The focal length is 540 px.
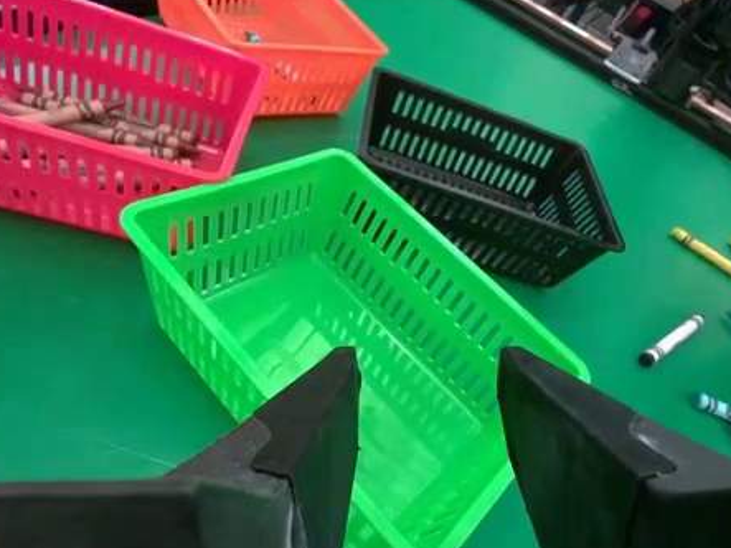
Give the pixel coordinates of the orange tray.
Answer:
[278,37]

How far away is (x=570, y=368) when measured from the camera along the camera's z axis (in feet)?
0.695

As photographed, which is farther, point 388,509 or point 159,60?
point 159,60

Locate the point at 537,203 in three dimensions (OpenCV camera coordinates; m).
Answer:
(0.127, -0.052, 0.393)

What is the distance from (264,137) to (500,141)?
6.53 inches

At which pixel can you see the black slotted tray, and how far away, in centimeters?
(490, 169), 39.0 centimeters

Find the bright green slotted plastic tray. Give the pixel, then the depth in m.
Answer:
(344,311), 0.274 m

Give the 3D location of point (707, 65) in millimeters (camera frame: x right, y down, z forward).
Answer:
(404, -247, 619)

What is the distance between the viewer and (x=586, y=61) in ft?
2.332

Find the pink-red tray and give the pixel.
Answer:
[47,111]

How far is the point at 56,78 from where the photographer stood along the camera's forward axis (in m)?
0.285

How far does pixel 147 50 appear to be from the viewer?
278 mm

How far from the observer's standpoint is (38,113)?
10.47 inches

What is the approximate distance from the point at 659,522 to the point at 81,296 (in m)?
0.231

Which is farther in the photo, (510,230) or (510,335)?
(510,230)

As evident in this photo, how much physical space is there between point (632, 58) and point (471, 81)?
0.312 metres

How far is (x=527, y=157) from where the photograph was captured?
0.383 metres

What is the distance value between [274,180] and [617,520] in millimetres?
198

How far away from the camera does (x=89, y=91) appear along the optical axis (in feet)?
0.951

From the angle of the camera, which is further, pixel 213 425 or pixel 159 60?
pixel 159 60

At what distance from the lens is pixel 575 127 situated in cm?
55.7
